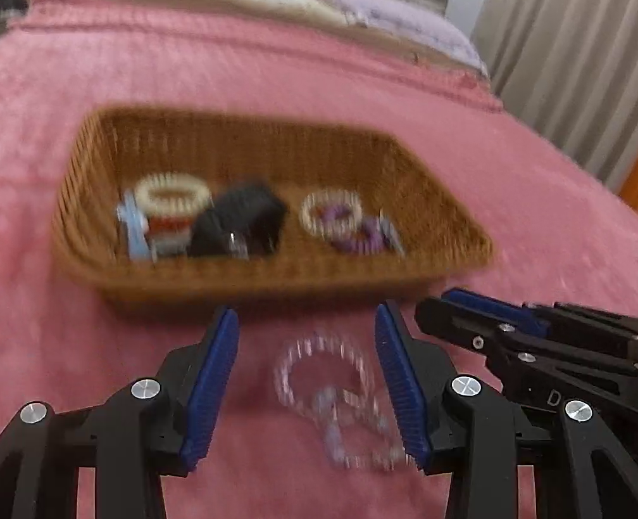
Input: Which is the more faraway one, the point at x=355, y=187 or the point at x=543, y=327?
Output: the point at x=355, y=187
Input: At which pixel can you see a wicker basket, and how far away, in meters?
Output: x=270, y=275, 0.185 meters
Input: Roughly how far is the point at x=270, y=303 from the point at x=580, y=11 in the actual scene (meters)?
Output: 2.212 meters
